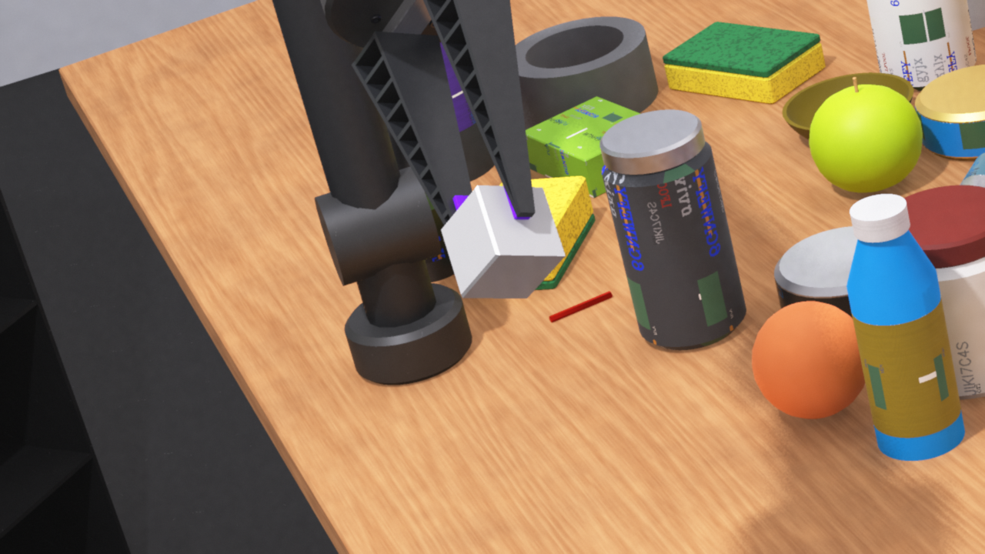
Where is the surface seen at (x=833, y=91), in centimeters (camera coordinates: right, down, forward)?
(24.2, -13.2, 180.6)

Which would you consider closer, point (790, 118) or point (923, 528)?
point (923, 528)

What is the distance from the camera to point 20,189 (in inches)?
170.36

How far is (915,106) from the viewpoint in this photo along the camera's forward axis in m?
1.72

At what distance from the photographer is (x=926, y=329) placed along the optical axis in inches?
53.32

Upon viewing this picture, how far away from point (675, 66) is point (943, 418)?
586 mm

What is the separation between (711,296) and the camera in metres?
1.54

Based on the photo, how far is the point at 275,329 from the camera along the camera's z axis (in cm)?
171.8

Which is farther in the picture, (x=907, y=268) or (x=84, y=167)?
(x=84, y=167)

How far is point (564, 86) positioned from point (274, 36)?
0.44 meters

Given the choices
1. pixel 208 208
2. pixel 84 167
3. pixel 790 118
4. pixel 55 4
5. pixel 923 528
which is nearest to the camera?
pixel 923 528

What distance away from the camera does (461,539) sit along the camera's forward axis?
1427 millimetres

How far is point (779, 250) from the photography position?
1.65m

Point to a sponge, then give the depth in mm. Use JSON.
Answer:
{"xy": [744, 62], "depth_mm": 1862}

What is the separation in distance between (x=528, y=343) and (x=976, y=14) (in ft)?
1.61

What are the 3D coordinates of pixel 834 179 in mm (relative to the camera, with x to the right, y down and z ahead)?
(225, -64, 1673)

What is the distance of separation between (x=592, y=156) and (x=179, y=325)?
2.01m

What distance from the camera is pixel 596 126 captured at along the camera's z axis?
181.7 centimetres
